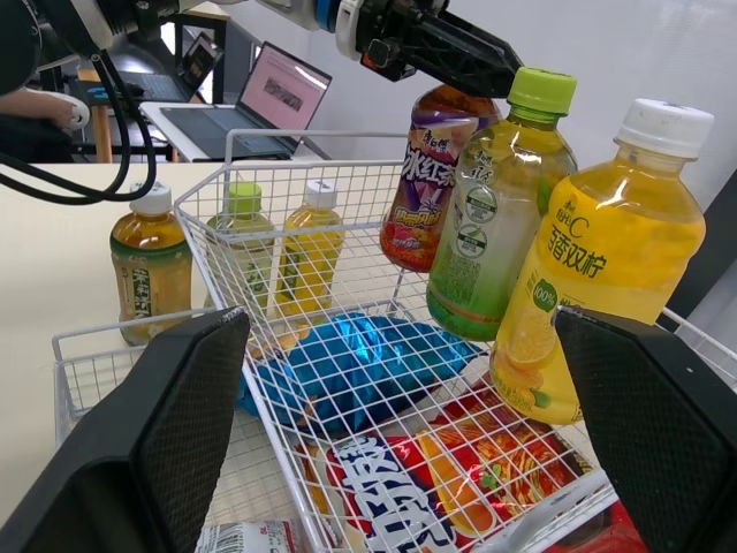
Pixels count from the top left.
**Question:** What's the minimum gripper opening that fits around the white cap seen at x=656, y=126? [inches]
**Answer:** Just about 0.7 in.

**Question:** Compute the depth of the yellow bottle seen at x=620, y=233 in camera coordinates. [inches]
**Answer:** Roughly 6.8 in.

